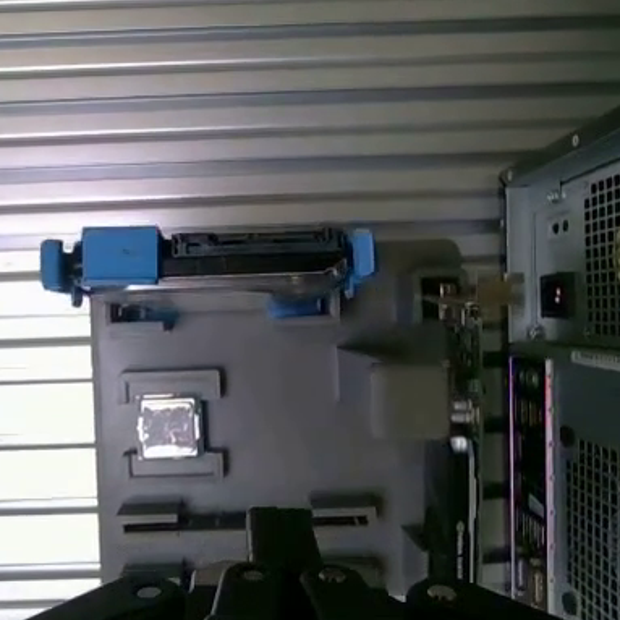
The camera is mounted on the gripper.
Say the depth of the square silver processor chip @ (170,420). (in metres) Tell me briefly. -> Maybe 0.36m.
The square silver processor chip @ (170,420): how wide (metres)? Tell me briefly. -> Maybe 0.03m.
